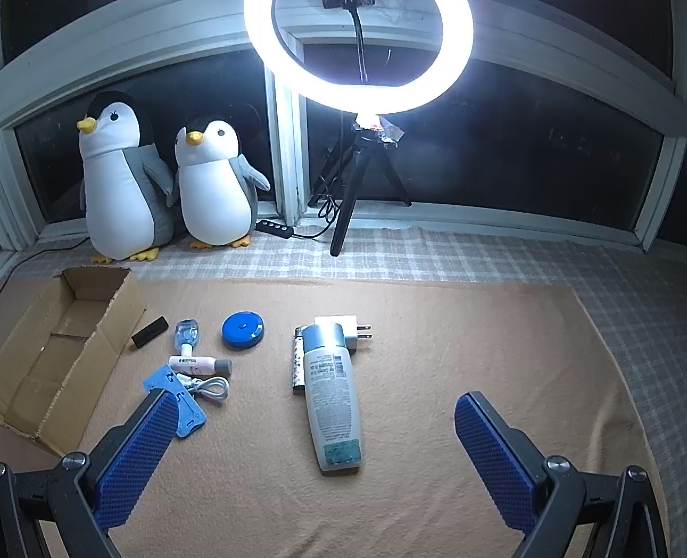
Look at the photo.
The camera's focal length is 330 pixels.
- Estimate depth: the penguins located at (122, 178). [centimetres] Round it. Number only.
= 42
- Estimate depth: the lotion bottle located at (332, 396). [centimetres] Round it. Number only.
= 28
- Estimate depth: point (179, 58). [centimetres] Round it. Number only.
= 40
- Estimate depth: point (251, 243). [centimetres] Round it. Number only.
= 53
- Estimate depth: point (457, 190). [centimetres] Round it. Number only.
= 59
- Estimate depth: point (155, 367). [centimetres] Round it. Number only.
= 33
